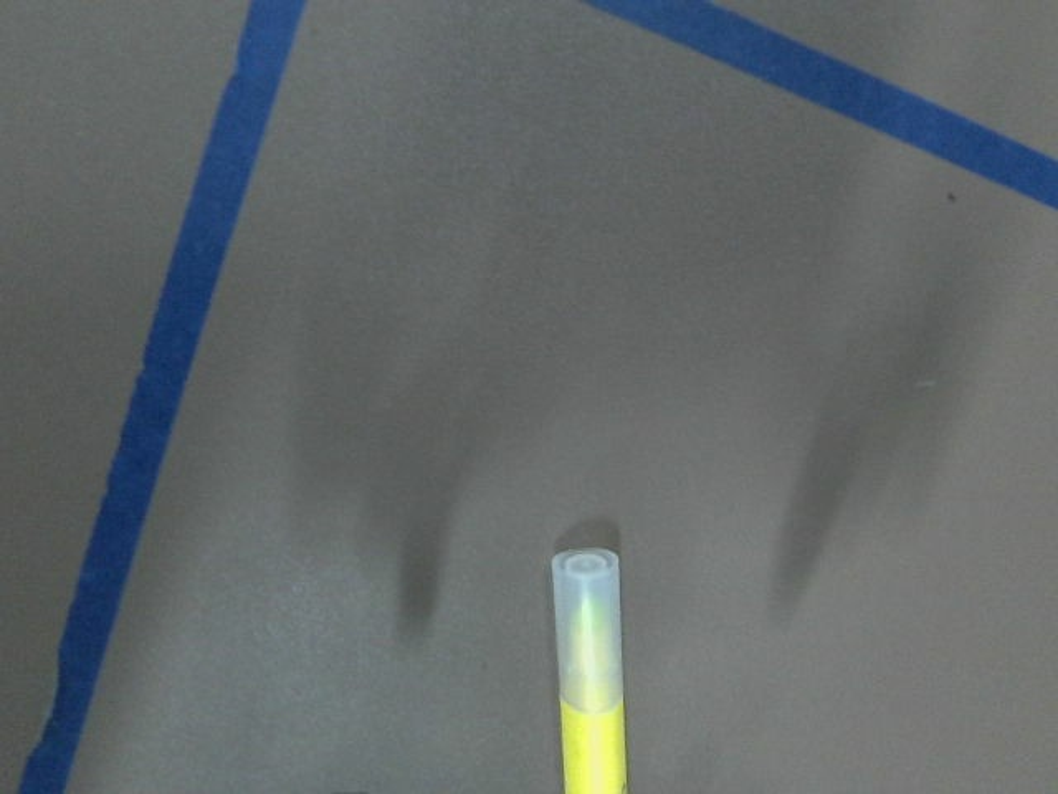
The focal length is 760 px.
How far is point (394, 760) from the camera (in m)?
0.193
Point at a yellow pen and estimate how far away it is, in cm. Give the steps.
Position in the image: (586, 574)
Edge pixels: (559, 672), (620, 670)
Size in the image = √((620 - 559)² + (672 - 670)²) = 61 px
True size ≈ 1.5 cm
Distance from the camera = focal length × true size / size in the image = 760 × 1.5 / 61 = 18.7 cm
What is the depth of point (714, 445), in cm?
18.5
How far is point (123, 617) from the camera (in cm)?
17.7
